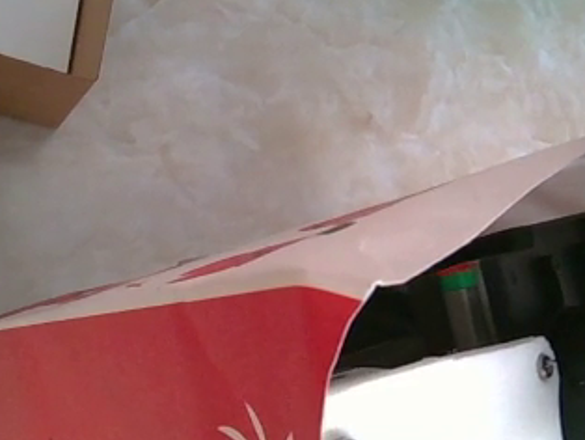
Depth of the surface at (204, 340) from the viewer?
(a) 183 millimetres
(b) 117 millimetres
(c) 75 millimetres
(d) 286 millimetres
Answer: (b)
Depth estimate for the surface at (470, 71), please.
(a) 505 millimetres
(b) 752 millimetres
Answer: (a)
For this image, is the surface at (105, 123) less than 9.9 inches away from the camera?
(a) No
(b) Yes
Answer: (a)
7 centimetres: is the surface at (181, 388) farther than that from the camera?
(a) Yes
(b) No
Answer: (a)
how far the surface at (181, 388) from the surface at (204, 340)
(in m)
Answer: 0.014 metres
